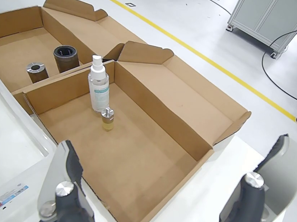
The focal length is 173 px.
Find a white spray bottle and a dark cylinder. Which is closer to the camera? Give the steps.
White spray bottle: pixel (98, 83), depth: about 34.2 cm
Dark cylinder: pixel (66, 57), depth: about 39.0 cm
Depths: 34.2 < 39.0
Closer to the camera: white spray bottle
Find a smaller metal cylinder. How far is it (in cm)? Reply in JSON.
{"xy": [37, 72], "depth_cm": 37.1}
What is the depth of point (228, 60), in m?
2.107
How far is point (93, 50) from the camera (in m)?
0.438
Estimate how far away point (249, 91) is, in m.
1.826
